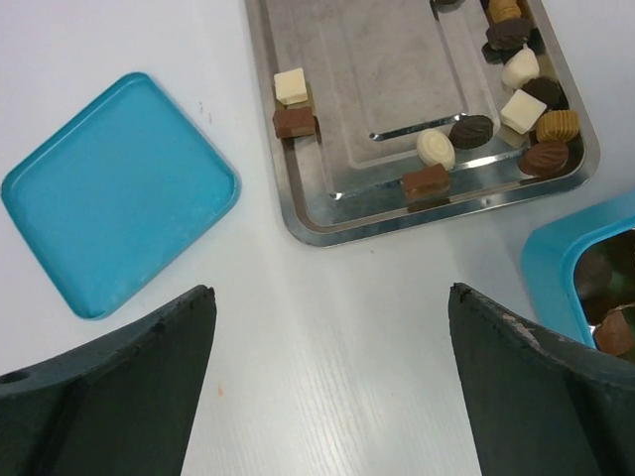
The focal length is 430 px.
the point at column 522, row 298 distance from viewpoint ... 32 centimeters
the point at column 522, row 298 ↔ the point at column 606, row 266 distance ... 6 centimeters
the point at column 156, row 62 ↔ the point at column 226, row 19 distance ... 8 centimeters
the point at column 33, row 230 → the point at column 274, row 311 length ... 25 centimeters
